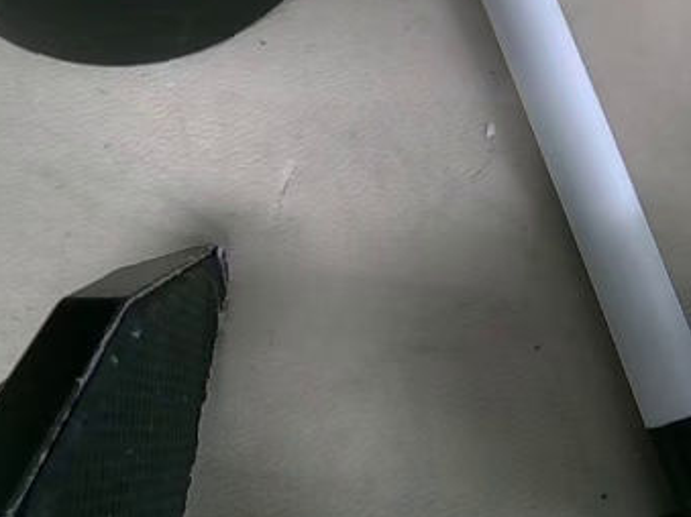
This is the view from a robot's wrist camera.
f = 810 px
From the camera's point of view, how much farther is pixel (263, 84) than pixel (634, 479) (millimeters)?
20 mm
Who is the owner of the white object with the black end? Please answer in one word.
Unknown
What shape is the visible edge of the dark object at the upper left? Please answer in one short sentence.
Its visible edge is a smooth, rounded curve.
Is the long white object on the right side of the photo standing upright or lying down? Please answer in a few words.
Lying down.
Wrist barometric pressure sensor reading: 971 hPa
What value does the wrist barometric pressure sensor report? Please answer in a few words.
971 hPa.
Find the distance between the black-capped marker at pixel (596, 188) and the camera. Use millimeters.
98 mm
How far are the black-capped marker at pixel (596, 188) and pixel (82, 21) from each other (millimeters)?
69 mm
